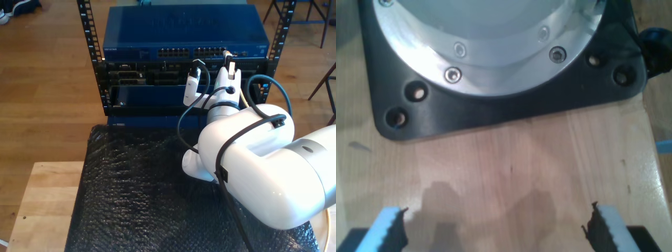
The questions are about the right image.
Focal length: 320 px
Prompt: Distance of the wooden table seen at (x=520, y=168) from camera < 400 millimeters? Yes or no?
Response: Yes

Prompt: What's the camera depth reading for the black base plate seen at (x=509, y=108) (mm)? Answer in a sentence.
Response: The z-distance from the camera to the black base plate seen at (x=509, y=108) is 159 millimeters.

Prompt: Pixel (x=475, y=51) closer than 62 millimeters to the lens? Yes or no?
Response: No

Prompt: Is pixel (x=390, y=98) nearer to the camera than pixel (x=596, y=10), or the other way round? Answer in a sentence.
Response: Of pixel (x=596, y=10) and pixel (x=390, y=98), nearest the camera position is pixel (x=596, y=10).

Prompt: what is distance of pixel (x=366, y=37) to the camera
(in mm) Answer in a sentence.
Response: Measured from the camera, pixel (x=366, y=37) is 174 millimeters away.

